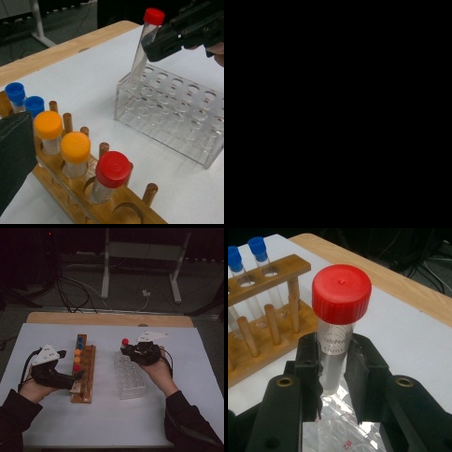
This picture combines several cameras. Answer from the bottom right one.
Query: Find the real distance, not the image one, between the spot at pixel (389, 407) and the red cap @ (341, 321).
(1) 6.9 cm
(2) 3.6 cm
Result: (2) 3.6 cm
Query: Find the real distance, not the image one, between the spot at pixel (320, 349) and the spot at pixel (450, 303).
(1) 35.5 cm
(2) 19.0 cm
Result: (1) 35.5 cm
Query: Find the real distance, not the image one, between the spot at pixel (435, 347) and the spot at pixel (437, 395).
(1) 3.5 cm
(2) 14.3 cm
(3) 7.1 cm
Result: (3) 7.1 cm
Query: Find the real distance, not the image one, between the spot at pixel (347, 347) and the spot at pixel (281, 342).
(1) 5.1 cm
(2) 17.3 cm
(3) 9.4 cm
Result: (2) 17.3 cm
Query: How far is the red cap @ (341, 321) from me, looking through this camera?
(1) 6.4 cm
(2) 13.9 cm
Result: (1) 6.4 cm
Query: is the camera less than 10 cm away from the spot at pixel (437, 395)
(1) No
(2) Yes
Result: (1) No
